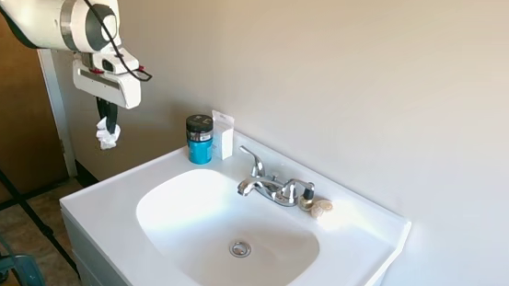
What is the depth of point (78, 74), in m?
0.84
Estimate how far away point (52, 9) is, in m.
0.63
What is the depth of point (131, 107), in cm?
78.7
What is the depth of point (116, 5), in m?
0.73
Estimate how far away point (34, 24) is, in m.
0.64
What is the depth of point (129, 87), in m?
0.77
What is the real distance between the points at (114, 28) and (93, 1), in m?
0.06
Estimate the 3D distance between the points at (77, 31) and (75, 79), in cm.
24.3
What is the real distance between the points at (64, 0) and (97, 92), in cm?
22.5
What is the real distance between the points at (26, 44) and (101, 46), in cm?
14.0
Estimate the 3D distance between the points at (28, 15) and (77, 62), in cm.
19.8
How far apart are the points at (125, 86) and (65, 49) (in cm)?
13.3
